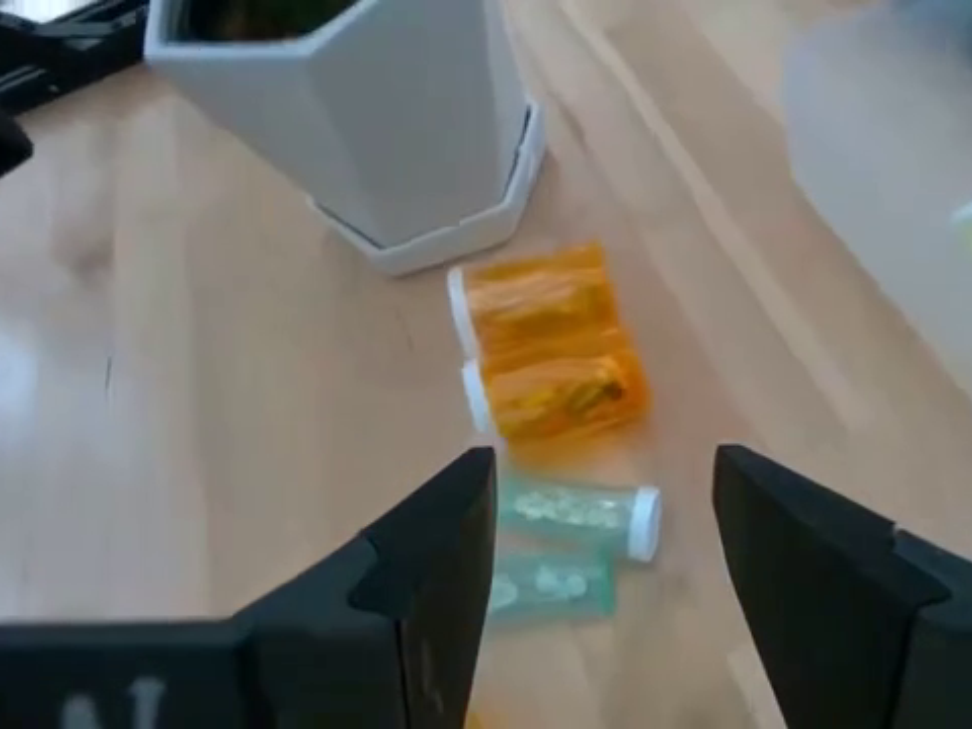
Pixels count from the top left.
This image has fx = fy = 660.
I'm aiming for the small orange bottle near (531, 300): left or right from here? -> From the hand's current position, the small orange bottle near (531, 300) is to the left.
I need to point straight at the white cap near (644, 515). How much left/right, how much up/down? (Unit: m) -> The sideways and vertical offset from the gripper's axis to the white cap near (644, 515) is 0.022 m to the right and 0.080 m down.
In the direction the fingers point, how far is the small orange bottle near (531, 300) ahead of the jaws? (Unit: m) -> Along the tool axis, the small orange bottle near (531, 300) sits beyond the tool tip by 0.163 m.
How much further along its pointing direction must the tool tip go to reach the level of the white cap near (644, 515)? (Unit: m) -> The approach-axis offset between the TCP and the white cap near (644, 515) is 0.108 m.
